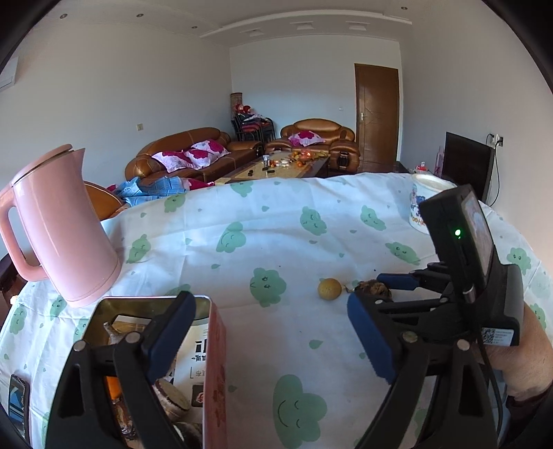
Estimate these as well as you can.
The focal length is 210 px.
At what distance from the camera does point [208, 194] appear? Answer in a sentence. The depth of point [208, 194] is 14.9 in.
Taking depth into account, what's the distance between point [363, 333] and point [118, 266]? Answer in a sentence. Point [363, 333] and point [118, 266] are 14.3 in apart.
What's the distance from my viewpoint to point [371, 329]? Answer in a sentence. Point [371, 329] sits 3.1 in from the camera.
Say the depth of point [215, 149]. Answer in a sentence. The camera is separated from point [215, 149] by 108.5 in.
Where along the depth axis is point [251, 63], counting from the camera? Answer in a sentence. The range from the camera to point [251, 63] is 130.1 in.
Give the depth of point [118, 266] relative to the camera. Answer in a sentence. From where the picture was taken, point [118, 266] is about 11.3 in away.
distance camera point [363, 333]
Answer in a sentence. Along the camera's viewing axis, point [363, 333] is 3.4 in out.
